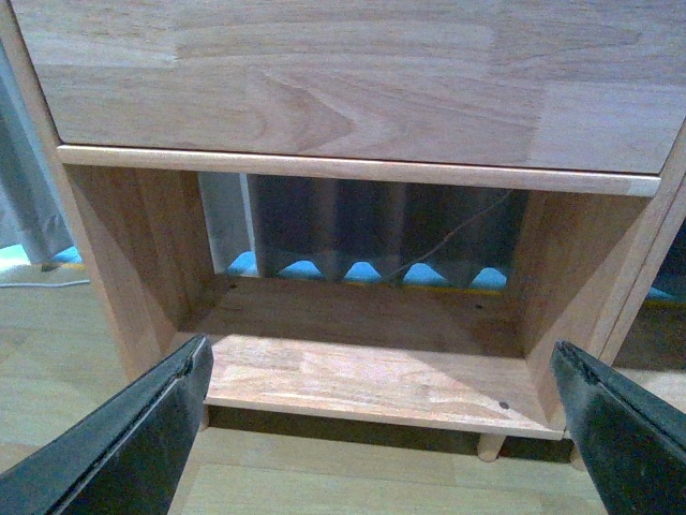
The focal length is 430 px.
<question>checking depth order, the spot at [69, 129] or the legs at [491, 444] nearer the camera?</question>
<answer>The spot at [69, 129] is nearer the lens.</answer>
<question>How far does the camera sit from the spot at [471, 468]?</question>
<answer>0.669 m.</answer>
<question>How much farther into the scene does the spot at [541, 291] lie than the spot at [172, 365]?</question>
<answer>Roughly 0.498 m farther from the camera.</answer>
<question>Of the spot at [174, 60] and the spot at [57, 370], which one is farther from the camera?</question>
<answer>The spot at [57, 370], I'd say.</answer>
<question>The spot at [616, 189] — depth?</question>
<answer>Close to 0.362 m.</answer>
